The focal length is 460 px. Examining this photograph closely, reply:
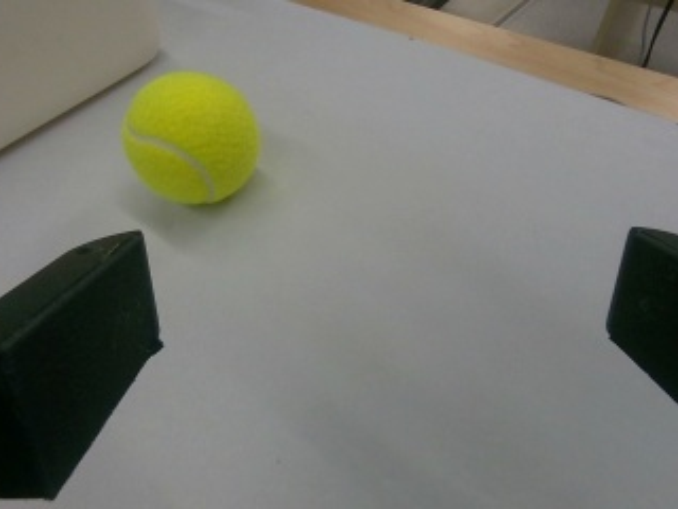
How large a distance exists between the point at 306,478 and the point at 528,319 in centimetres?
11.7

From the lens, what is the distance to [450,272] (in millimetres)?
224

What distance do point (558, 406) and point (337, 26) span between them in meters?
0.339

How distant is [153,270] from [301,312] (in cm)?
7.9

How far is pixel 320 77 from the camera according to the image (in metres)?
0.339

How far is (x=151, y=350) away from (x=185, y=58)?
0.332 m

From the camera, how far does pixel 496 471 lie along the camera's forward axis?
16.6 centimetres

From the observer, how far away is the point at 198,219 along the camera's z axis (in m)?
0.251

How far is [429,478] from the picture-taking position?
0.542 ft

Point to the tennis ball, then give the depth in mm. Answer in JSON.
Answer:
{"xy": [191, 136], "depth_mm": 211}

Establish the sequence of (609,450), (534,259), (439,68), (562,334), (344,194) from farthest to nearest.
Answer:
(439,68)
(344,194)
(534,259)
(562,334)
(609,450)

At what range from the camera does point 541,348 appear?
0.643 feet

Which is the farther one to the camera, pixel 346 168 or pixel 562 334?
pixel 346 168

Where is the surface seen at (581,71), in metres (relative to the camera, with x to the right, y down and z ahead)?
(0.201, -0.152, 0.375)

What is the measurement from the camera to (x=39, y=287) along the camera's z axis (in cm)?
6.9

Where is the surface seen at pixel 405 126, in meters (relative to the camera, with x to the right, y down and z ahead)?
(0.044, -0.084, 0.299)

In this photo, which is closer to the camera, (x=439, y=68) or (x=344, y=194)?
(x=344, y=194)

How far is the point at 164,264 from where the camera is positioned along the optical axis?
232 mm
